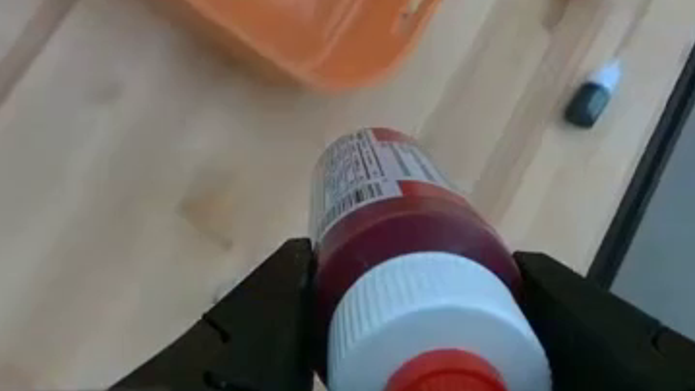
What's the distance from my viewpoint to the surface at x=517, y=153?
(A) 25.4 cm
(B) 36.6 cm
(B) 36.6 cm
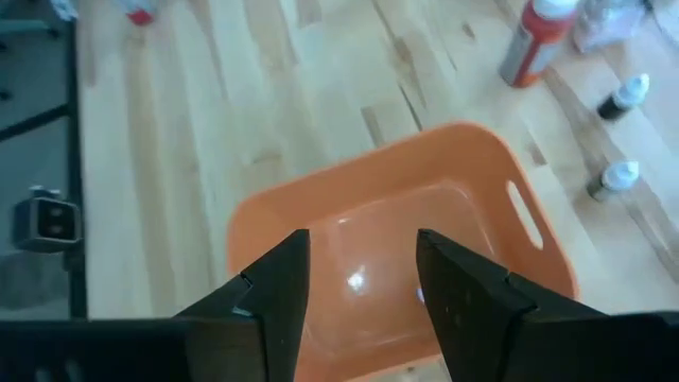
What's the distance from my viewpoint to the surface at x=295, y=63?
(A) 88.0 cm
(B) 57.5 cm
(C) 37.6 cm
(C) 37.6 cm
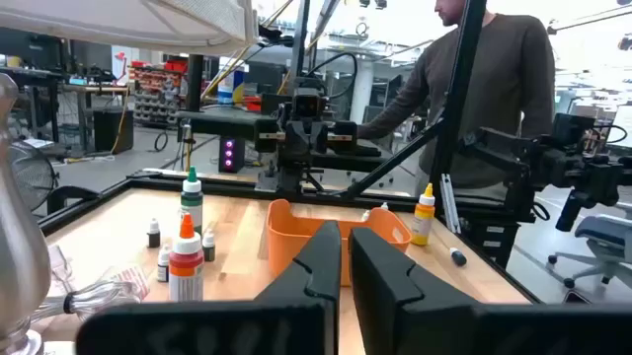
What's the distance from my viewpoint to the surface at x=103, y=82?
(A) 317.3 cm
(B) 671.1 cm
(A) 317.3 cm
